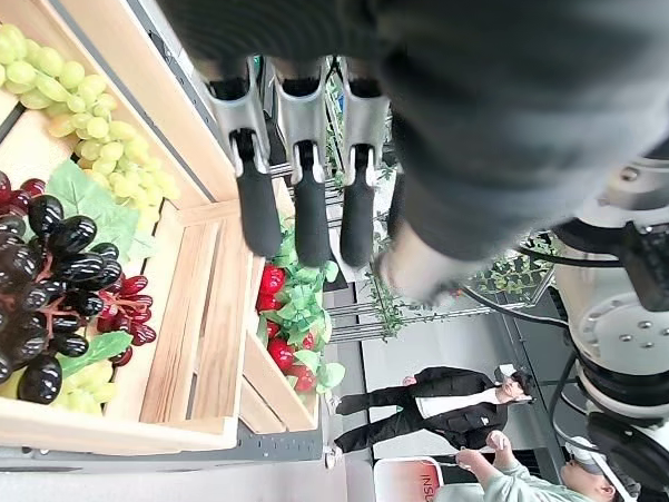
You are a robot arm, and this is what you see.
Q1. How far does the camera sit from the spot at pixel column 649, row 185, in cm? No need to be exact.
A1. Around 16 cm.

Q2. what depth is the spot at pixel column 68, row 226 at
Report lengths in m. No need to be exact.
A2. Around 0.26 m.

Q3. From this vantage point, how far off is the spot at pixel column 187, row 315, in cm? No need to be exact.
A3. Around 40 cm.

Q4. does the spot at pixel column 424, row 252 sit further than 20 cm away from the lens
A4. No.

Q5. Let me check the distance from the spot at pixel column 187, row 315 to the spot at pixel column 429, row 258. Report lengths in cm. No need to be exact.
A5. Around 37 cm.

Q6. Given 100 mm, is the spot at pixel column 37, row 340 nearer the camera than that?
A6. No.

